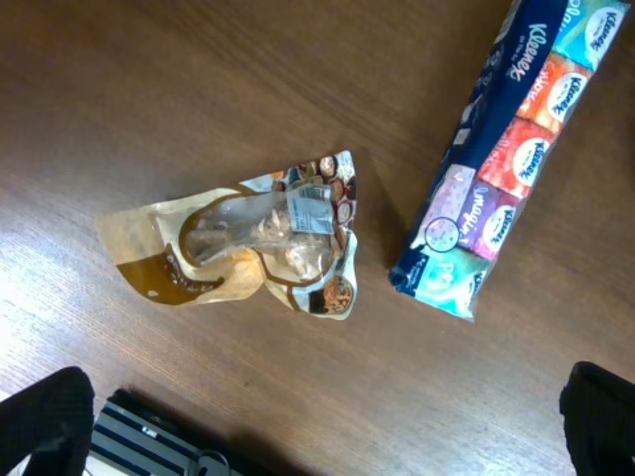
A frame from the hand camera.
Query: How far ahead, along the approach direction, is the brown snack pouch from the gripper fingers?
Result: Around 25.4 cm
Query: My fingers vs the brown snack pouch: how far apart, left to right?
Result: Left by 7.8 cm
